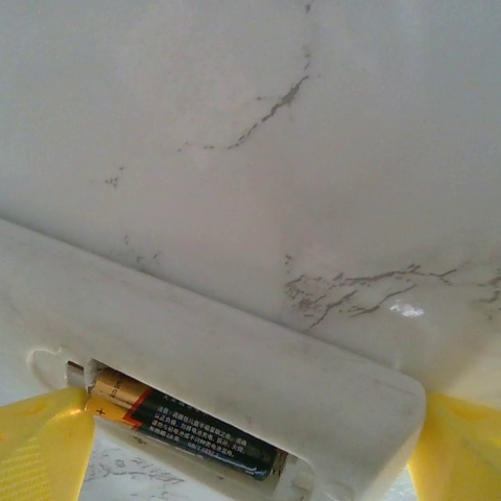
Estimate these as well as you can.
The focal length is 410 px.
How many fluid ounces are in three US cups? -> 24 fluid ounces
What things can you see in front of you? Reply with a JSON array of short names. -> ["white plastic device with an open battery compartment", "black and copper-coloured battery", "white marble-patterned surface with grey veins", "yellow gripper fingers"]
Is the battery at 189,426 to your left, gripper-wise? -> Yes.
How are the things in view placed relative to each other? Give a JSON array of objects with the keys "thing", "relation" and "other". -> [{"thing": "battery", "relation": "in", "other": "open compartment of the white device"}, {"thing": "left yellow gripper finger", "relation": "next to", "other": "battery"}, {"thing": "right yellow gripper finger", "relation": "next to", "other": "right end of the white device"}]
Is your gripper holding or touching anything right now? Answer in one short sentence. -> Yes, my yellow fingers are on either side of a white plastic device and seem to be gripping it.
